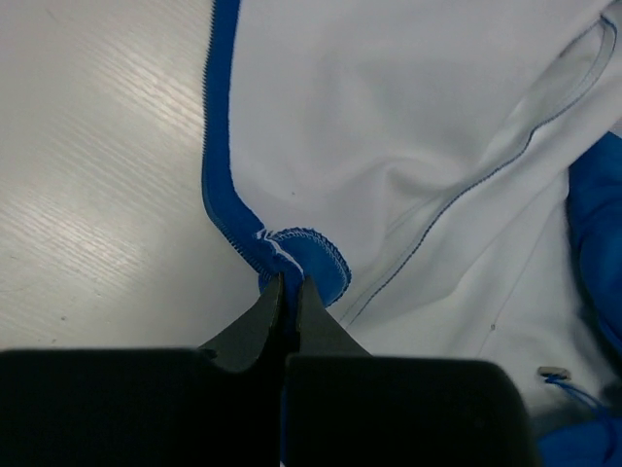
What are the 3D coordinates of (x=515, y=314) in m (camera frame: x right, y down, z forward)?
(0.178, 0.068, 0.325)

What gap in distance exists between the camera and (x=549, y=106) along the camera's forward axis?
0.27m

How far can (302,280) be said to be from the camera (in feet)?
0.45

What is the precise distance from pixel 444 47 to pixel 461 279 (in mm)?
167

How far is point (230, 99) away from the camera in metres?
0.25

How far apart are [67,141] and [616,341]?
1.492 feet

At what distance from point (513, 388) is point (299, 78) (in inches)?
9.98

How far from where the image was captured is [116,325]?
0.25 metres

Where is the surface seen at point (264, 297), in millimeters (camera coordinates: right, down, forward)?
(-14, 19, 116)

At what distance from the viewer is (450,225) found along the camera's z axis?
0.28 metres

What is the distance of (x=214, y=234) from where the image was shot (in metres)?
0.26

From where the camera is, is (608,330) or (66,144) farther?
(608,330)

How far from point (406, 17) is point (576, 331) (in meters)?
0.31

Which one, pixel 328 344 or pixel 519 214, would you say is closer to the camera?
pixel 328 344

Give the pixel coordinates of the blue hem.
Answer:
(311, 257)

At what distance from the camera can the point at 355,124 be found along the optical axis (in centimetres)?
25.6

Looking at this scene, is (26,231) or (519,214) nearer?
(26,231)

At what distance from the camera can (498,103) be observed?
0.25 meters
